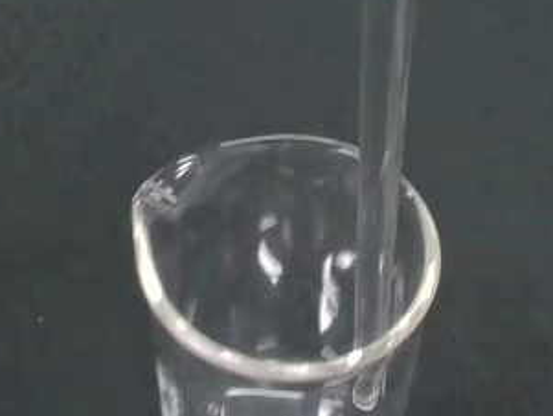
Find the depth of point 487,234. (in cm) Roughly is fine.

approximately 38 cm

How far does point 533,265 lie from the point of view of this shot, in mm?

approximately 369 mm

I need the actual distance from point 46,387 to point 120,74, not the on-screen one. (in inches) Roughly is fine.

approximately 5 in

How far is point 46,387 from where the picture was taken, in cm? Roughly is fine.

approximately 34 cm

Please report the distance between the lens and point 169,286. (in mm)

approximately 260 mm

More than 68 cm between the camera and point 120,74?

no

